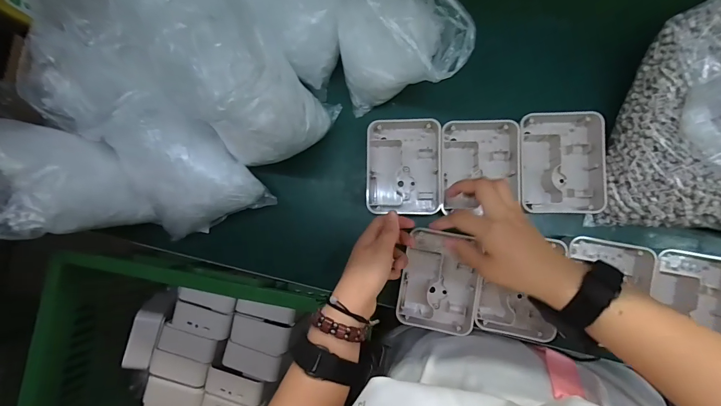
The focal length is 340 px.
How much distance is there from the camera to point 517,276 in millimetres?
313

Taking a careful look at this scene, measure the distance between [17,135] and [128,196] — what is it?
0.130 m

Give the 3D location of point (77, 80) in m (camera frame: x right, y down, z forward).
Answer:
(-0.363, -0.157, 0.439)

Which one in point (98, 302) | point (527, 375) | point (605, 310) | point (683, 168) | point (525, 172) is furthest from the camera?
point (98, 302)

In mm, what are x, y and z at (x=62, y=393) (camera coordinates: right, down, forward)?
(-453, 290, 520)

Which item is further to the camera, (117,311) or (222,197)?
(117,311)

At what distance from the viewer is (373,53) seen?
1.318 ft

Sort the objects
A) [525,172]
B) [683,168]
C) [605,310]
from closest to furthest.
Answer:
[605,310], [683,168], [525,172]

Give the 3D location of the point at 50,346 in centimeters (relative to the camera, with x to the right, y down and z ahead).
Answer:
(-44.3, 20.6, 48.9)

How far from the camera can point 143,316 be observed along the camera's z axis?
0.572m

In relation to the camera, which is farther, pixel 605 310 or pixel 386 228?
pixel 386 228

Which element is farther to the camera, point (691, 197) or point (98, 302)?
point (98, 302)

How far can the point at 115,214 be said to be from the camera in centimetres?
45.9

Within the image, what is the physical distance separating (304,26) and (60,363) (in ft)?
1.967

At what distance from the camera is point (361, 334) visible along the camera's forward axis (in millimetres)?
325

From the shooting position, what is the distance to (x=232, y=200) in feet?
1.541

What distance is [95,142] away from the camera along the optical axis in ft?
1.445

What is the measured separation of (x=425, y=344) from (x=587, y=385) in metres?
0.171

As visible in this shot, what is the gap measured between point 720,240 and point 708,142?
0.171 m

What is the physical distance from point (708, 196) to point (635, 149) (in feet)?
0.285

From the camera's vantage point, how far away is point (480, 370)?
0.357 m

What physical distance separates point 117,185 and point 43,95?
0.515 ft

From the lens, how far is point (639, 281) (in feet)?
1.398
